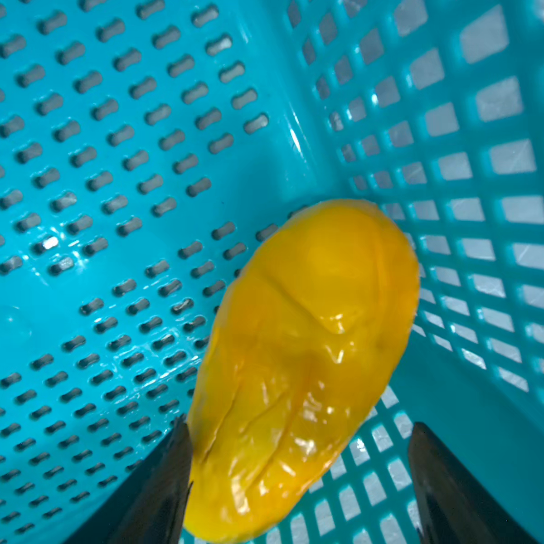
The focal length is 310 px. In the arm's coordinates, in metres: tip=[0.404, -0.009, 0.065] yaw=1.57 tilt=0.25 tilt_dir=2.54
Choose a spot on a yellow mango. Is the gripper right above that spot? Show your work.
Yellow mango: at (299, 367)
Where the gripper would land: (303, 439)
Offset right in the image ≈ -0.001 m
Offset up in the image ≈ 0.025 m
Image right, in the arm's axes = (cos(yaw), sin(yaw)) = (cos(1.57), sin(1.57)) = (0.001, 1.000)
Image up, in the arm's axes = (-sin(yaw), cos(yaw)) = (-1.000, 0.001)
Move = offset right × image right + offset up × image up = -0.001 × (0.001, 1.000) + 0.025 × (-1.000, 0.001) = (-0.025, -0.001) m
Goal = tip + move = (0.404, -0.009) + (-0.025, -0.001) = (0.379, -0.010) m
Distance to move = √((-0.025)² + (-0.001)²) = 0.025 m
Lined up (within 0.02 m)? 0.025 ≥ 0.02, so no
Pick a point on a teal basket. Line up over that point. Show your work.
Teal basket: at (64, 189)
Where the gripper would land: (303, 439)
Offset right in the image ≈ -0.082 m
Offset up in the image ≈ 0.069 m
Image right, in the arm's axes = (cos(yaw), sin(yaw)) = (cos(1.57), sin(1.57)) = (0.001, 1.000)
Image up, in the arm's axes = (-sin(yaw), cos(yaw)) = (-1.000, 0.001)
Move = offset right × image right + offset up × image up = -0.082 × (0.001, 1.000) + 0.069 × (-1.000, 0.001) = (-0.069, -0.082) m
Goal = tip + move = (0.404, -0.009) + (-0.069, -0.082) = (0.335, -0.091) m
Distance to move = √((-0.069)² + (-0.082)²) = 0.107 m
Lined up before moving (within 0.02 m)? 0.107 ≥ 0.02, so no
